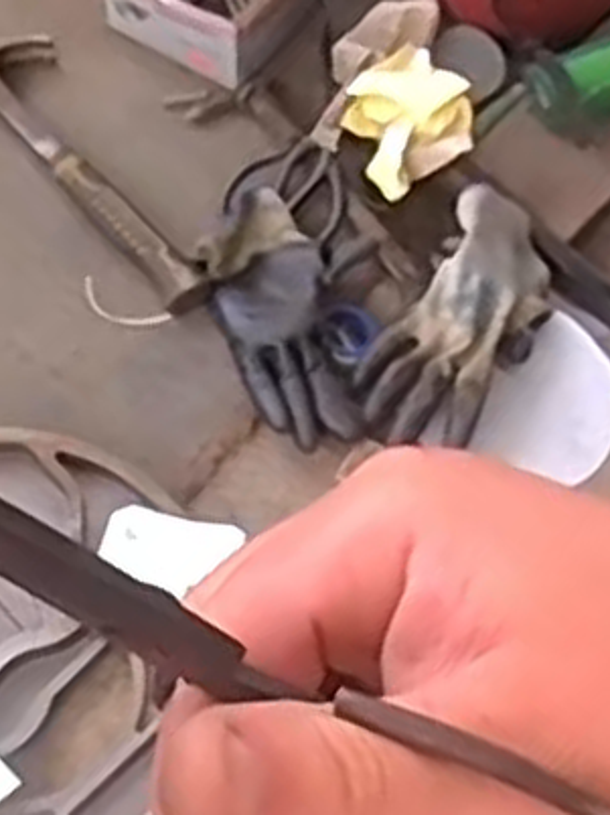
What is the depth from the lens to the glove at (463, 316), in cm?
102.0
